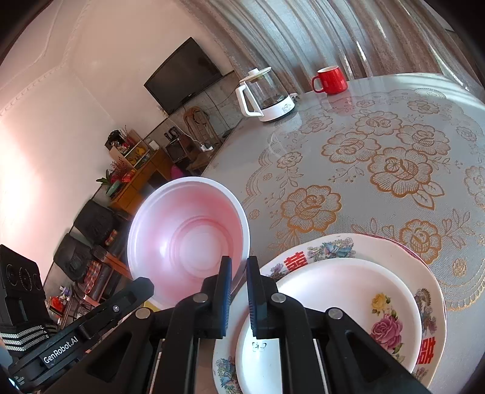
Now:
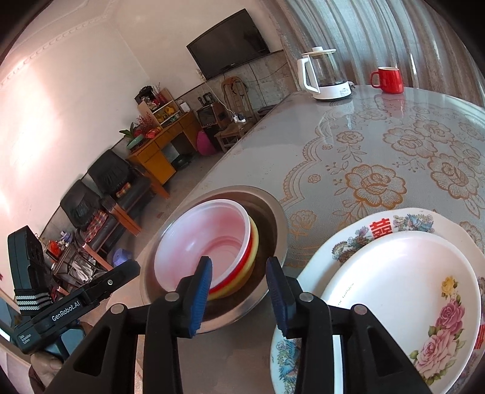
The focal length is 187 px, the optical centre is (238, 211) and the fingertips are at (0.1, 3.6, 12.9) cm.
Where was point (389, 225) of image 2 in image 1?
[303, 257]
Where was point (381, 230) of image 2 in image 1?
[296, 264]
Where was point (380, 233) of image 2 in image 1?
[295, 266]
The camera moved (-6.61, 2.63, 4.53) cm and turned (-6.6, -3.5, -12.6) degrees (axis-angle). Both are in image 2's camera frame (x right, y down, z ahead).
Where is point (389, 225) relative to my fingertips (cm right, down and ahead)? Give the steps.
Match in image 1: (303, 257)
Lens distortion: too large to triangulate
Estimated depth ≈ 12.0 cm
Right of the camera ≈ 12.9 cm
Down from the camera ≈ 1.2 cm
Offset = (right, down, depth) - fingertips = (12.9, 1.2, 12.0) - (0.1, 3.6, 12.9) = (12.8, -2.4, -0.9) cm
Between the fingers? no
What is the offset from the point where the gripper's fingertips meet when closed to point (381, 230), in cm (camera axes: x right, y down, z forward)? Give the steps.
Match in image 1: (296, 264)
Lens distortion: too large to triangulate
Estimated depth ≈ 12.2 cm
Right of the camera ≈ 12.1 cm
Down from the camera ≈ 1.6 cm
Offset = (right, down, depth) - fingertips = (12.1, 1.6, 12.2) - (0.1, 3.6, 12.9) = (12.0, -2.0, -0.7) cm
Between the fingers? no
